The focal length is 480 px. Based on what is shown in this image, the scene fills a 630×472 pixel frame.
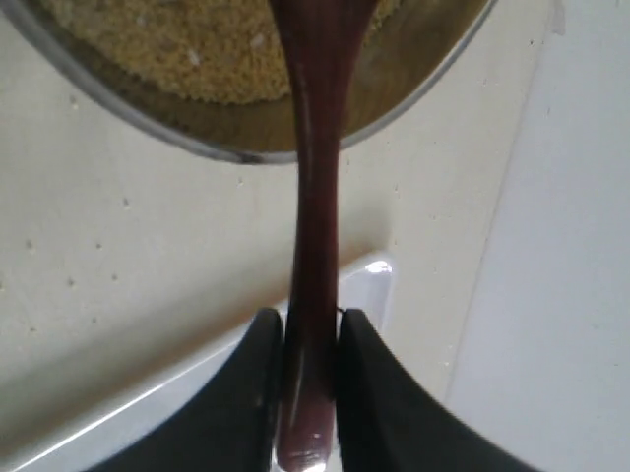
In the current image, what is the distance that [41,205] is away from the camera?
0.14 m

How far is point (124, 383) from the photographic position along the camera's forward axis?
20.4 centimetres

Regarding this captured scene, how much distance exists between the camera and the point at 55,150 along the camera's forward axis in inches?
5.50

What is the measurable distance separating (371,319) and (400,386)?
253mm

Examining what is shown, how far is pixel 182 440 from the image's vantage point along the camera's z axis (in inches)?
2.59

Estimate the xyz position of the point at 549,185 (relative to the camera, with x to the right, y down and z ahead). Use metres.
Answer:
(0.172, -0.022, 0.356)

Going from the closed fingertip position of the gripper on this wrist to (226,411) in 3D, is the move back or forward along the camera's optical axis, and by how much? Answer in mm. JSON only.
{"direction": "back", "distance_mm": 46}

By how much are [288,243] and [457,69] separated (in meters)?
0.13

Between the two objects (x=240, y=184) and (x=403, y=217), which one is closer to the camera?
(x=240, y=184)

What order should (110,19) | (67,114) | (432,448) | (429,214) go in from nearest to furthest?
(432,448)
(110,19)
(67,114)
(429,214)

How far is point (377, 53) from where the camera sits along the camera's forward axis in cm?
13.8

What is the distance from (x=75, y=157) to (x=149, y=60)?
0.06 m

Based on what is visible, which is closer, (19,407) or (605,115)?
(19,407)

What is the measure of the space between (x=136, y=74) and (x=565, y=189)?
32.9cm

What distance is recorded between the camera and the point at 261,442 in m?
0.07

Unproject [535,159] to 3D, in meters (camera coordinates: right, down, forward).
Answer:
(0.162, -0.041, 0.355)

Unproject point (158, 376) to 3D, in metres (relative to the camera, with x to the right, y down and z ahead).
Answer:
(-0.066, 0.069, 0.209)

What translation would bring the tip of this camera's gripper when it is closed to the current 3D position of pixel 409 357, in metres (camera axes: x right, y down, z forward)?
(0.086, 0.093, 0.309)

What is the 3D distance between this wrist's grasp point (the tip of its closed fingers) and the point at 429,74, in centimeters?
7.8

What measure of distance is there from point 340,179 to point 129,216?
10.6 cm

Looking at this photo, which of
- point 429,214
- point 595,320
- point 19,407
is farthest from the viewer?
point 595,320

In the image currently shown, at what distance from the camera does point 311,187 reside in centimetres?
9.9

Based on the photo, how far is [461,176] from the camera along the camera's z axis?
329mm

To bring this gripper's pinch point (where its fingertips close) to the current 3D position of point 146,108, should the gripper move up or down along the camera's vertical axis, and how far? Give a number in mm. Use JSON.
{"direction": "up", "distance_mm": 51}

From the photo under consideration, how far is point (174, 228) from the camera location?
18.3cm

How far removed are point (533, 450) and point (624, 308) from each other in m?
0.23

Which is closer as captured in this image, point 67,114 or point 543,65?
point 67,114
